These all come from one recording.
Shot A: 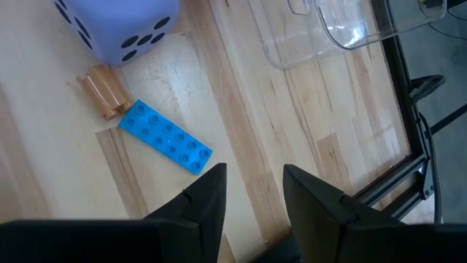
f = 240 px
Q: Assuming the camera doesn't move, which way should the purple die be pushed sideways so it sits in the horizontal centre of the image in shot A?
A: right
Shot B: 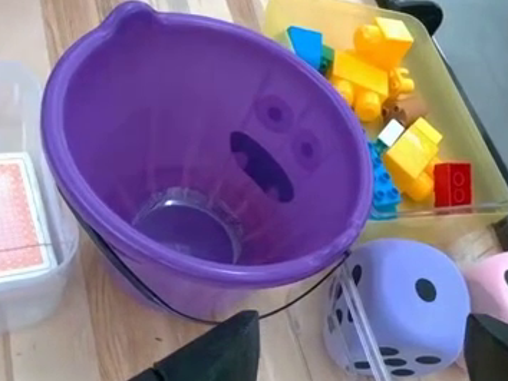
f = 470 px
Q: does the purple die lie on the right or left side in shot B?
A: right
